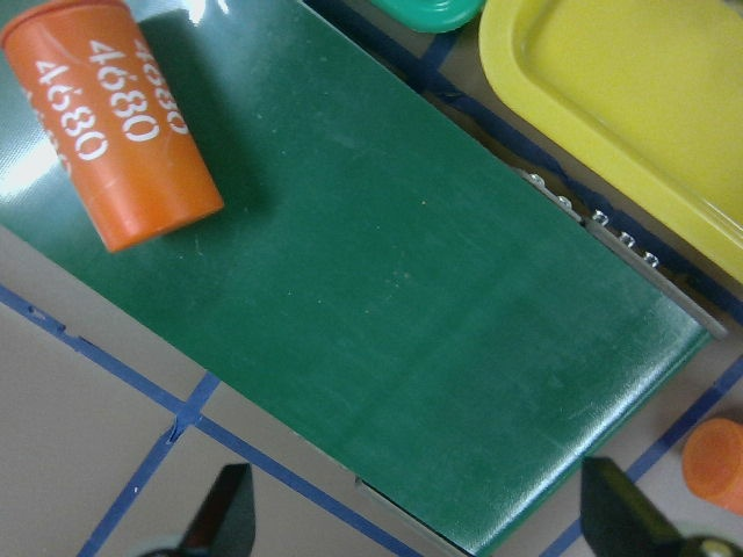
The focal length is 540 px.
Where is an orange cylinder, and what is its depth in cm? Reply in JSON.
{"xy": [84, 64], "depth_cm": 18.4}
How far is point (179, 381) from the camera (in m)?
0.33
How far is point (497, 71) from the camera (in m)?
0.24
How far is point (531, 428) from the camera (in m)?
0.24
